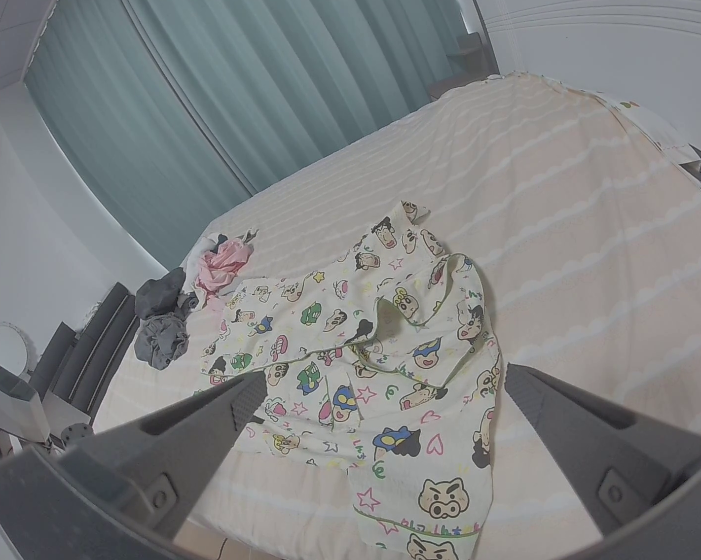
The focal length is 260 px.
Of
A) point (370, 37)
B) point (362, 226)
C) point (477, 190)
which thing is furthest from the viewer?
point (370, 37)

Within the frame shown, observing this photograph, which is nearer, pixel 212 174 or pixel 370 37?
pixel 370 37

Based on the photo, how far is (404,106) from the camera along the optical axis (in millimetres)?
1301

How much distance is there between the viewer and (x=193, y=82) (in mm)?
1195

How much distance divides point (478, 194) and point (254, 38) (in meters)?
1.553

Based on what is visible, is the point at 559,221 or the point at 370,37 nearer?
the point at 559,221

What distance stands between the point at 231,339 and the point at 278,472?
31.7 cm

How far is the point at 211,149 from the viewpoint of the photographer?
1.536m

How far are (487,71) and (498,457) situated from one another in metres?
1.497

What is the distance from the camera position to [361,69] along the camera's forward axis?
3.753 ft

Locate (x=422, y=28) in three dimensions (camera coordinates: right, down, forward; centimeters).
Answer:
(37.0, -140.6, 98.0)

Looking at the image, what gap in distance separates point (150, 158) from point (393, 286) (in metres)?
2.224

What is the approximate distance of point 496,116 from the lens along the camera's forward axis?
451mm

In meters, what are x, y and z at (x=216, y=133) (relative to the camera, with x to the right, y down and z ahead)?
(-0.933, -0.947, 1.454)

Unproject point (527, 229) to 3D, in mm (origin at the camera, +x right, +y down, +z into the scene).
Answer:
(249, -66, 305)

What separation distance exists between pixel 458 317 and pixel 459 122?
53.9 centimetres

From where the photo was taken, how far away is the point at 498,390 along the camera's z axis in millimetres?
239

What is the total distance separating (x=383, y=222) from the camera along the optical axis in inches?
18.29

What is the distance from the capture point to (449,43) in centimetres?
102.6

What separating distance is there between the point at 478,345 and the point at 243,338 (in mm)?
470

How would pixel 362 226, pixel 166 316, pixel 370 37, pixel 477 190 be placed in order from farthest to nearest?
pixel 370 37
pixel 166 316
pixel 362 226
pixel 477 190

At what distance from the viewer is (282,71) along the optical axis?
116.1cm

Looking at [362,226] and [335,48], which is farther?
[335,48]
